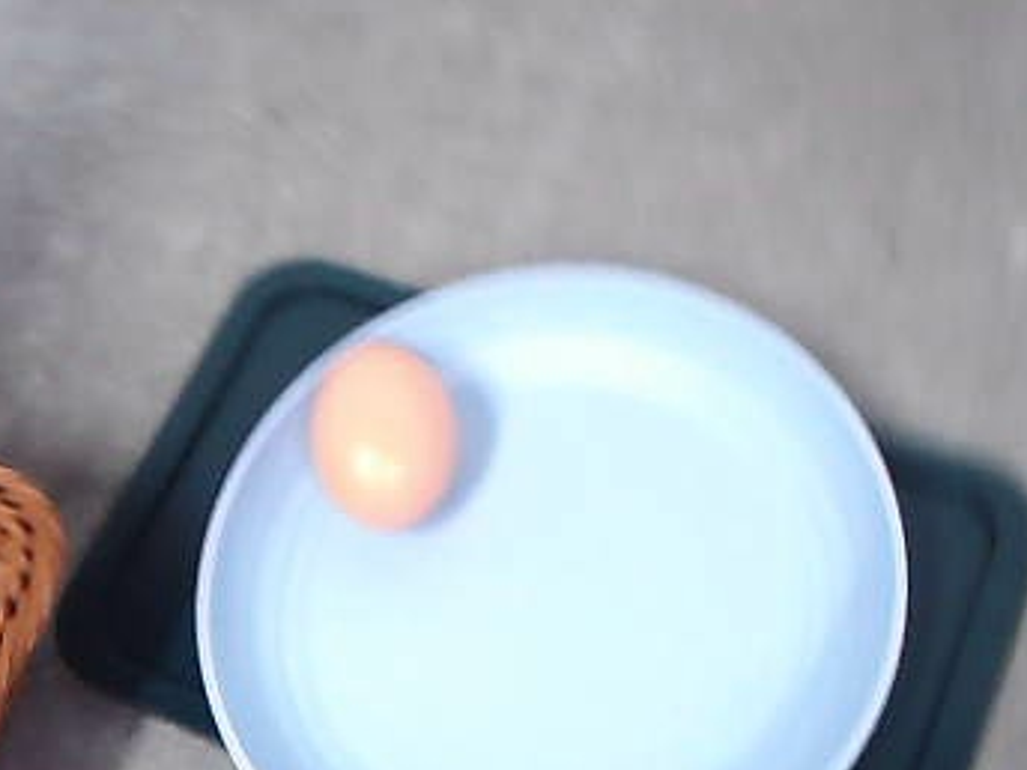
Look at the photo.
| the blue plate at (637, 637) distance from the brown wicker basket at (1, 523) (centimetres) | 18.1 |
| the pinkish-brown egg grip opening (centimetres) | 4.3 |
